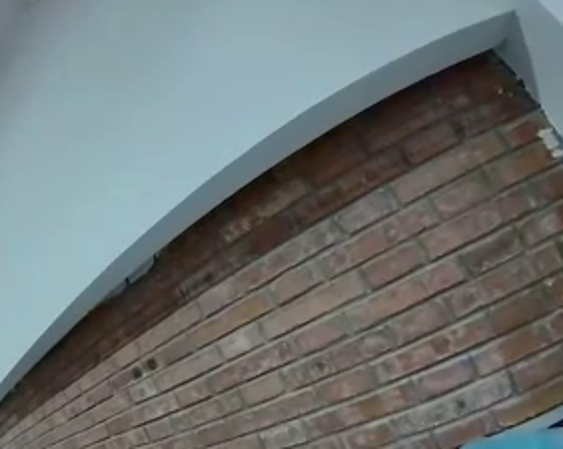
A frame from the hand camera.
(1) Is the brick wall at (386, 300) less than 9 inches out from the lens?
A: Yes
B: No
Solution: B
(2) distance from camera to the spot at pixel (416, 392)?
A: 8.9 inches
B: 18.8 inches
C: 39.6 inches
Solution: B
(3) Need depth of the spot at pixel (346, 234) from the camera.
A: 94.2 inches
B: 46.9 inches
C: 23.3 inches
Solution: C
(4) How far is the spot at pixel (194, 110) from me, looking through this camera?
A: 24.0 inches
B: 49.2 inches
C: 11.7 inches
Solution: A
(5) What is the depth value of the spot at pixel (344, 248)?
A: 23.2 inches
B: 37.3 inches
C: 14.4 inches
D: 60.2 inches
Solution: A
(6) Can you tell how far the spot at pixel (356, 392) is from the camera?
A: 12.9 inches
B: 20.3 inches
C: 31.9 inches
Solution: B
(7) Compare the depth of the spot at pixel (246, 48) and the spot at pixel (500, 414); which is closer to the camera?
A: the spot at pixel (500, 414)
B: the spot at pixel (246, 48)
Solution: A
